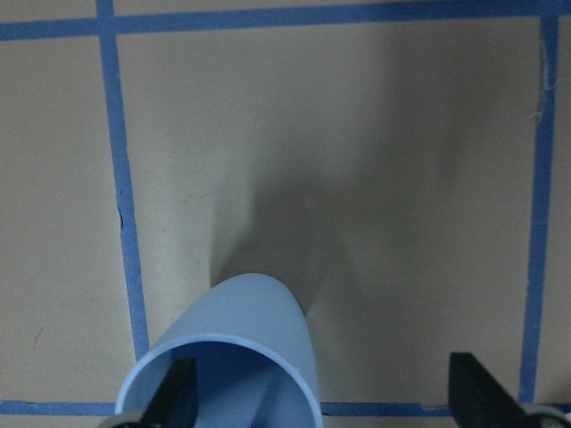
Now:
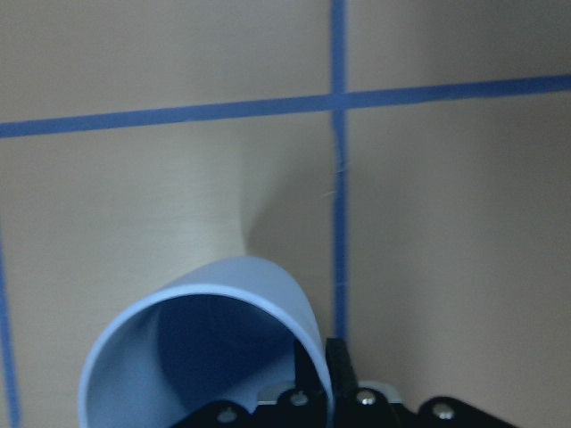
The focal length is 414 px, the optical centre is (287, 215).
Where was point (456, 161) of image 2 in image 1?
out of view
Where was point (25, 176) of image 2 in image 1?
[133, 63]
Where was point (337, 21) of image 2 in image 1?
out of view
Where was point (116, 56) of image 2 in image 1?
out of view
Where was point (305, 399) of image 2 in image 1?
on the gripper
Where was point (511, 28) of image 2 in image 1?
out of view
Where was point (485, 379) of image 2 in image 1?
out of view
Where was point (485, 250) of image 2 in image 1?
out of view
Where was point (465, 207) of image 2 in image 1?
out of view
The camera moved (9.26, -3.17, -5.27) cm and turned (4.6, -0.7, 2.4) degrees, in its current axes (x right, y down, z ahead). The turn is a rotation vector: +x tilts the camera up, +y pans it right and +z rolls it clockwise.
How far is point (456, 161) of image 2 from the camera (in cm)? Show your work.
Same point in image 1: out of view, so can't triangulate
Depth by eye ≈ 24.7 cm
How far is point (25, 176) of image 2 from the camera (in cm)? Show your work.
Same point in image 1: (133, 63)
Lens distortion: small
With the camera's turn undone = (133, 63) rotated by (-4.6, 0.7, -2.4) degrees = (137, 106)
Shift in x = 137 − 25 = 112 px
Pixels from centre = 137 − 287 = -150 px
Depth = (focal length × move right − pixels from centre × move ahead) / shift = (414 × 9.26 − (-150) × (-5.27)) / 112 = (3833.64 − 790.5) / 112 = 3043.14 / 112 = 27.2 cm
